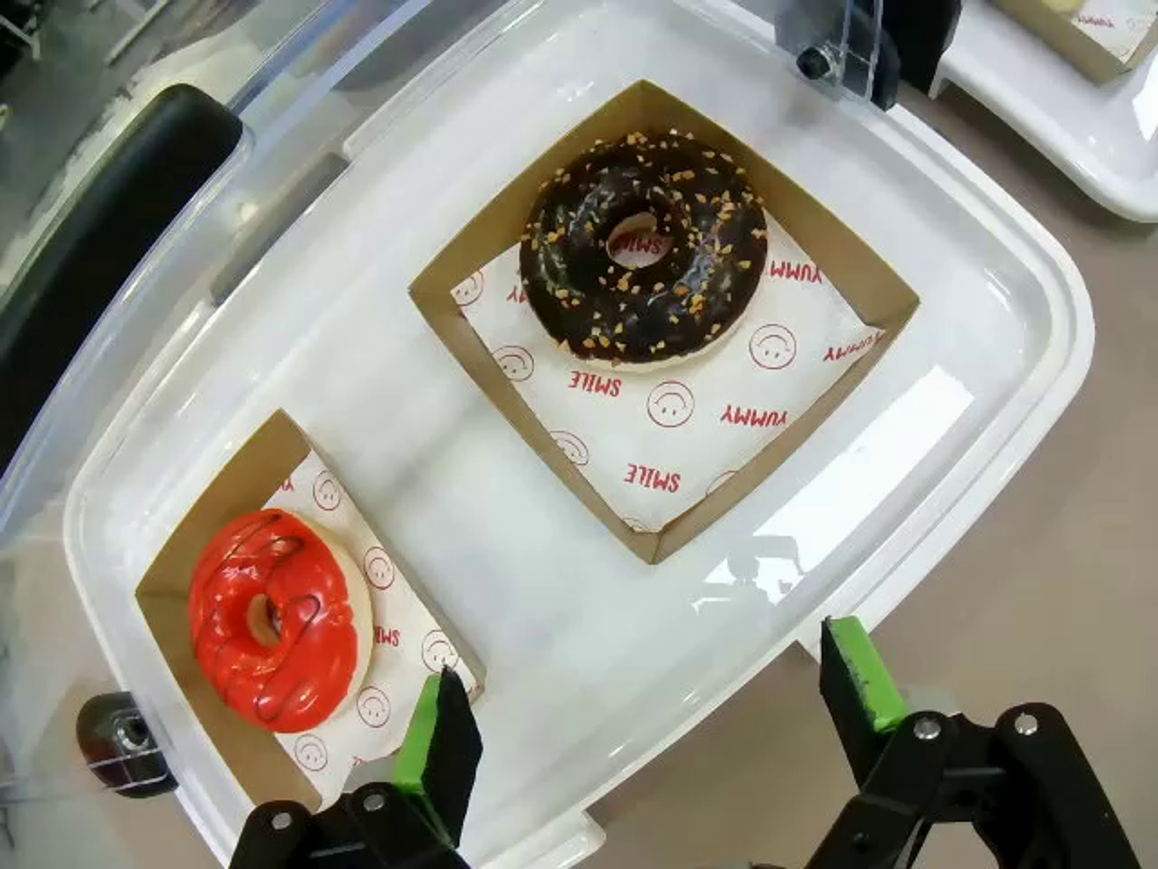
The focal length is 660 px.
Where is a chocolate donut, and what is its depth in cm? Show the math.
Pixel: (608, 312)
Opposite edges: (522, 248), (766, 248)
Size in the image = 766 - 522 = 244 px
Physical size ~ 8.8 cm
Distance from the camera = focal length * physical size / size in the image = 660 * 8.8 / 244 = 23.8 cm
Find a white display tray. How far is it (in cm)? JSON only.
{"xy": [608, 652], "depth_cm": 23.2}
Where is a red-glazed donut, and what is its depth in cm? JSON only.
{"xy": [279, 601], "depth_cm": 23.5}
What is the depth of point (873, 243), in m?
0.22
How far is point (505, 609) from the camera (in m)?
0.24
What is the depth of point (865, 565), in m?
0.20
